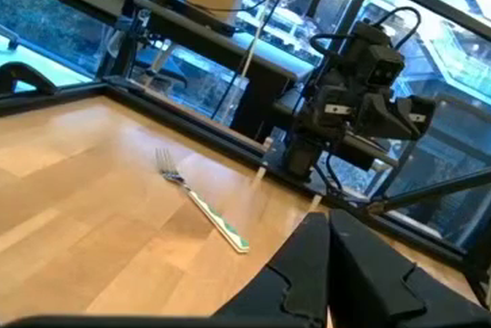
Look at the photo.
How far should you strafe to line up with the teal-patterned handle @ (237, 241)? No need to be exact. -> left 67 mm
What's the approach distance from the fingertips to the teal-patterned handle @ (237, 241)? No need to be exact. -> 349 mm
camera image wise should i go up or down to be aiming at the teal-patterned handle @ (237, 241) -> down
